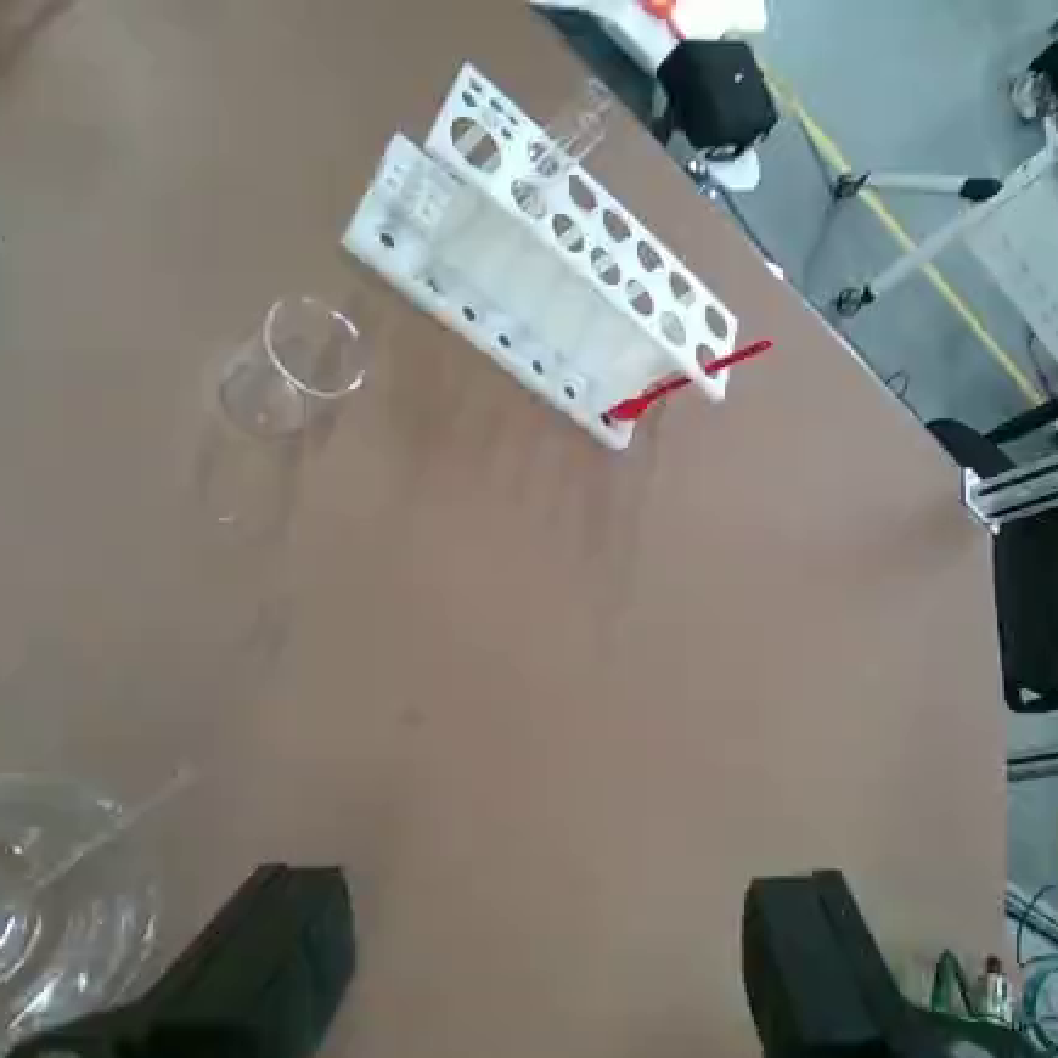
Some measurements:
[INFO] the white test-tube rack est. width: 4.7 inches
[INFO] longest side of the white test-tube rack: 8.4 inches
